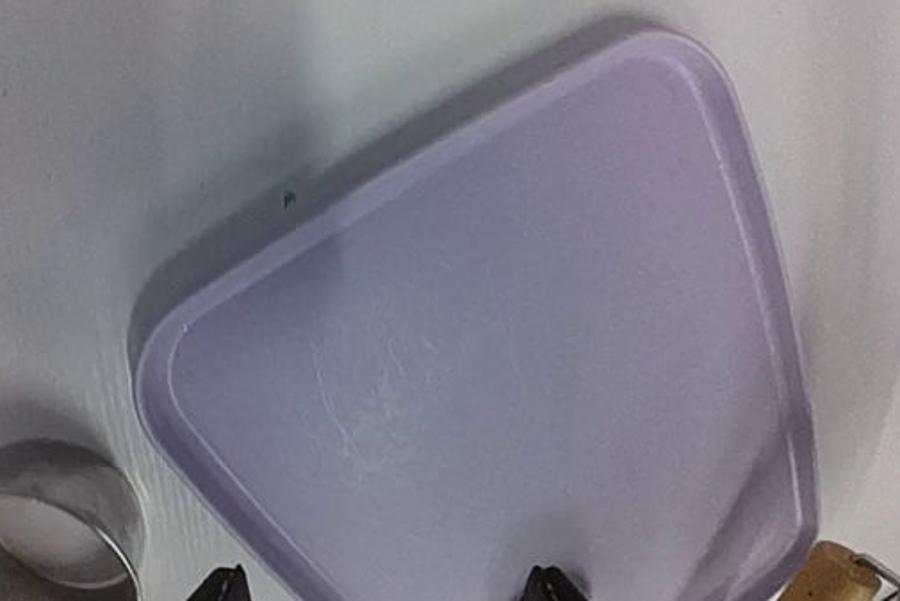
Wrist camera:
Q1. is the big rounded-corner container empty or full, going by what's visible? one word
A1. Empty

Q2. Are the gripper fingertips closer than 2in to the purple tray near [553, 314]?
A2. no

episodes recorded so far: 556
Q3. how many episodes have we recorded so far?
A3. 556 episodes so far

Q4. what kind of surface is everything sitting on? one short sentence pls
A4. It's all on a plain, pale, whitish surface.

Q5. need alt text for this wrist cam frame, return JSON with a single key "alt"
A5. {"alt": "Wrist camera view of a shallow tray with rounded corners, with a metallic round object at lower left and a cork-like piece at lower right"}

